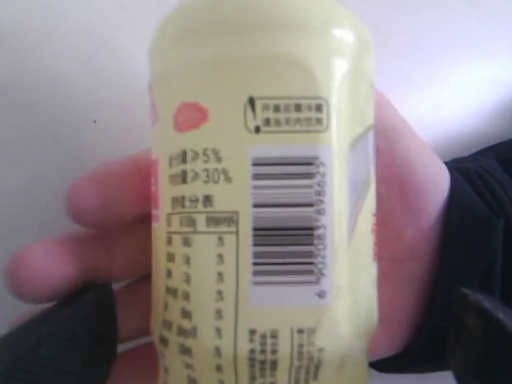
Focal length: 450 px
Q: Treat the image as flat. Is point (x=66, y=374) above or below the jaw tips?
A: below
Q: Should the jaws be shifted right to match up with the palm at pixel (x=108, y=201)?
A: no
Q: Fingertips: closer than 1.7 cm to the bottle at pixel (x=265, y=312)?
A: no
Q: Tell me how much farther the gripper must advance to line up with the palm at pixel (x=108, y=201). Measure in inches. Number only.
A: 0.4
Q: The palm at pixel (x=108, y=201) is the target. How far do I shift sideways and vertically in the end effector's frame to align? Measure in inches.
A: left by 1.9 / up by 1.2
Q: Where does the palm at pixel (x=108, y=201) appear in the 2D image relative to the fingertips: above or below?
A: above
